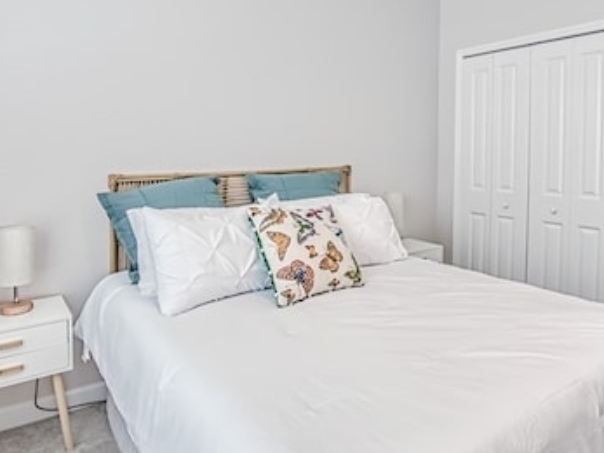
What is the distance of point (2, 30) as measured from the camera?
2.33m

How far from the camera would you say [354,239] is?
8.57 feet

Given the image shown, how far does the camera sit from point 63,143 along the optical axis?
8.25 feet

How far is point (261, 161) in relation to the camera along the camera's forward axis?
121 inches

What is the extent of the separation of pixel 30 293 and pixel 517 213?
2.88 metres

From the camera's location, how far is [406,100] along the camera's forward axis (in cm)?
372

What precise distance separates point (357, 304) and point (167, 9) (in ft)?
5.97

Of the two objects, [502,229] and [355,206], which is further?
[502,229]

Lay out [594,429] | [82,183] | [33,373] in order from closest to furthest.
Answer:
[594,429], [33,373], [82,183]

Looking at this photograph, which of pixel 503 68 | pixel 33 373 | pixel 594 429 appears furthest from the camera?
pixel 503 68

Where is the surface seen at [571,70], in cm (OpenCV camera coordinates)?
(168, -97, 295)

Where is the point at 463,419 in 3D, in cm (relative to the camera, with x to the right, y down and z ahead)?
(38, 44, 119)

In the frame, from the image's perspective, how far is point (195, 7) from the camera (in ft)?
9.04

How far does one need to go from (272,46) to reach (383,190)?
4.31 ft

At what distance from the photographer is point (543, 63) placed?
3108 millimetres

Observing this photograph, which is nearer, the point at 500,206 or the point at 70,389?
the point at 70,389

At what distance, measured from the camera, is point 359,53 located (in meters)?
3.42

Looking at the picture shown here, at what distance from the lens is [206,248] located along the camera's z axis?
7.06ft

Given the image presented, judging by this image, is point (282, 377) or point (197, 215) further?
point (197, 215)

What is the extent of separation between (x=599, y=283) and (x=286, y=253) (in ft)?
6.74

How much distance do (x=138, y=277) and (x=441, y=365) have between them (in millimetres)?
1418

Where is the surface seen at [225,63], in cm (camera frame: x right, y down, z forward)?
(-43, -93, 289)

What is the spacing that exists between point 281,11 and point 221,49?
480 millimetres
